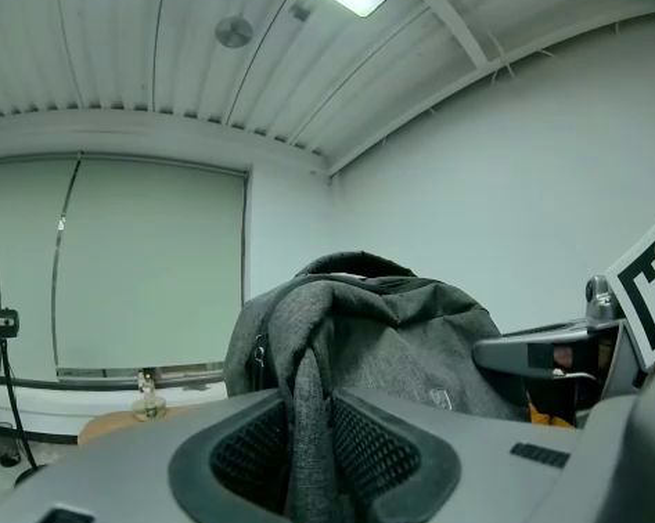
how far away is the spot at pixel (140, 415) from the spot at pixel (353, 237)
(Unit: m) about 2.827m
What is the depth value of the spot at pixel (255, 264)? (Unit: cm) about 223.1cm
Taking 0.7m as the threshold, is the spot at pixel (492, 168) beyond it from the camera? yes
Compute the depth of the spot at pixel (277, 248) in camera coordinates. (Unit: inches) about 96.1in
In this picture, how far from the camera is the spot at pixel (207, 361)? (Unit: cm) about 187.1cm
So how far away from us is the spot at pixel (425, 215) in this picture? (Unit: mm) about 2027mm
